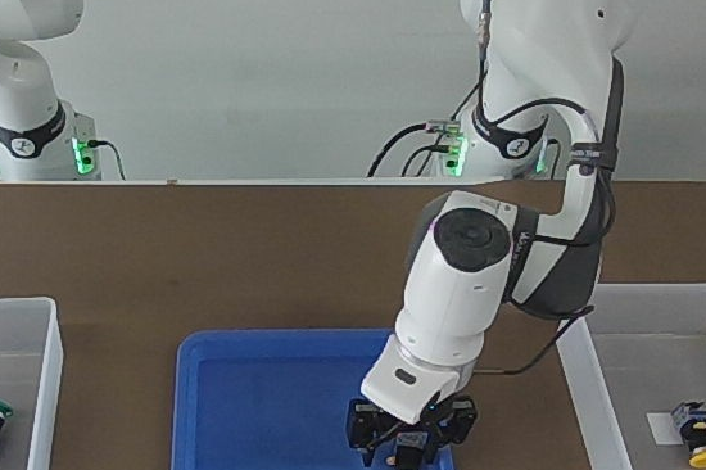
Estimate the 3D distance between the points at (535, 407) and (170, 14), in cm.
117.7
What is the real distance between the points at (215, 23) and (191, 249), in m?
0.773
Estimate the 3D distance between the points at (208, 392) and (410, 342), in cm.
34.1
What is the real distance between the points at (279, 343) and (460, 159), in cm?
56.8
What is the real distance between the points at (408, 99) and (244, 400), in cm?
116.7
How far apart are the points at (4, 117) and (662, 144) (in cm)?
164.9
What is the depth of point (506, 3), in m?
0.761
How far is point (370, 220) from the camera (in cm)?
120.6
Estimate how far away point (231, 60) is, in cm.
179.9
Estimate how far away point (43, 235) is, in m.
1.172
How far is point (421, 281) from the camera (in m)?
0.714
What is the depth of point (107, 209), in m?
1.208
